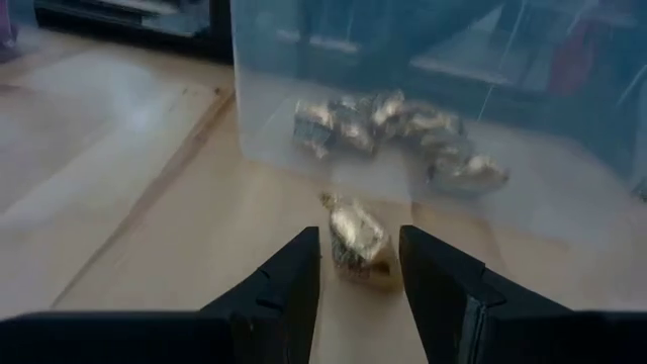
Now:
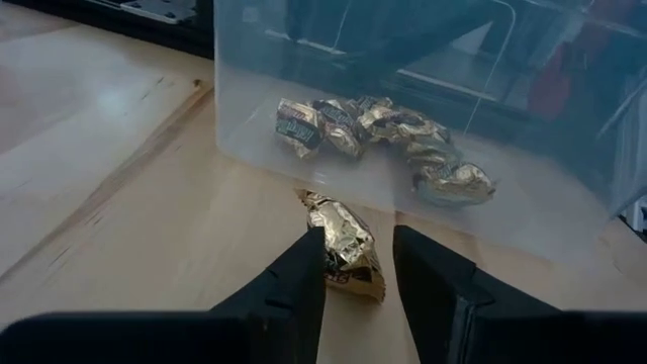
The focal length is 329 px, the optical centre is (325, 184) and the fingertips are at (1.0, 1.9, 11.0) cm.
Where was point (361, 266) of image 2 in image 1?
[380, 262]
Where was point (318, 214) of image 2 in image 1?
[339, 216]
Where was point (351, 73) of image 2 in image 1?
[363, 69]
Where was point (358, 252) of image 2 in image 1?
[375, 250]
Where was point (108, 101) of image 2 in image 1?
[139, 116]
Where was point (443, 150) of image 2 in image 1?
[456, 142]
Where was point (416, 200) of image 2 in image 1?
[431, 191]
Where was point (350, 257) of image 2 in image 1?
[368, 255]
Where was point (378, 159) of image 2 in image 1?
[393, 152]
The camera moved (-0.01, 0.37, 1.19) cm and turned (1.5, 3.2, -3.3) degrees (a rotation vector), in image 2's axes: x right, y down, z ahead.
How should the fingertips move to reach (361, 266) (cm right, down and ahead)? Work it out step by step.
Same point in image 1: (380, 262)
Lens distortion: small
With the camera's turn undone = (380, 262) rotated by (-1.5, -3.2, 3.3) degrees = (357, 273)
Shift in y = 273 - 266 = 7 px, too small to triangulate
Estimated depth ~ 12.2 cm
Right of the camera = (x - centre x) * depth / focal length = (361 - 325) * 12.2 / 329 = 1.3 cm
Down from the camera = (y - centre y) * depth / focal length = (266 - 184) * 12.2 / 329 = 3.0 cm
Offset = (right, down, depth) - fingertips = (1.3, 3.0, 12.2) - (1.0, 1.9, 11.0) = (0.3, 1.1, 1.2) cm
Would the fingertips close on that exact spot? maybe
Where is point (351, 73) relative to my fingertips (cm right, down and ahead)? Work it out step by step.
Same point in image 1: (363, 69)
Lens distortion: small
With the camera's turn undone = (363, 69) rotated by (-1.5, -3.2, 3.3) degrees = (350, 81)
Shift in y = 81 - 73 = 8 px, too small to triangulate
Estimated depth ~ 30.3 cm
Right of the camera = (x - centre x) * depth / focal length = (351 - 325) * 30.3 / 329 = 2.4 cm
Down from the camera = (y - centre y) * depth / focal length = (73 - 184) * 30.3 / 329 = -10.2 cm
Offset = (right, down, depth) - fingertips = (2.4, -10.2, 30.3) - (1.0, 1.9, 11.0) = (1.4, -12.1, 19.3) cm
Would the fingertips close on that exact spot? no
